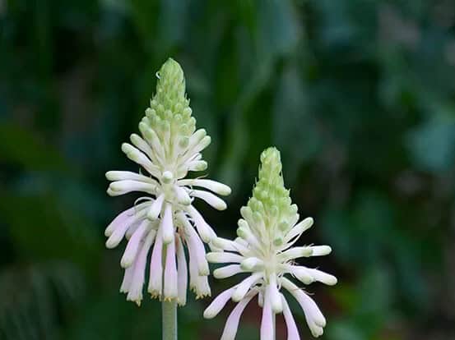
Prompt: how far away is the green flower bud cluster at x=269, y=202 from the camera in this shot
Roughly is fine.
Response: 52 cm

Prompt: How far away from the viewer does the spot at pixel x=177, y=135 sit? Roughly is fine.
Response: 53 cm

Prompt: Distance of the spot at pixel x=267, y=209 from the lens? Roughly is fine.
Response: 52 cm

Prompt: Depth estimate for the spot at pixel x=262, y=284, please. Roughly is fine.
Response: 53 cm

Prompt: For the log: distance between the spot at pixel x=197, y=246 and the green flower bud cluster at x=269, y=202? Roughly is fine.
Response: 4 cm

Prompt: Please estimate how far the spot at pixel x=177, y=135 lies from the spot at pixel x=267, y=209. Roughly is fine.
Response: 5 cm

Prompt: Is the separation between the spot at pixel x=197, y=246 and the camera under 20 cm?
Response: No

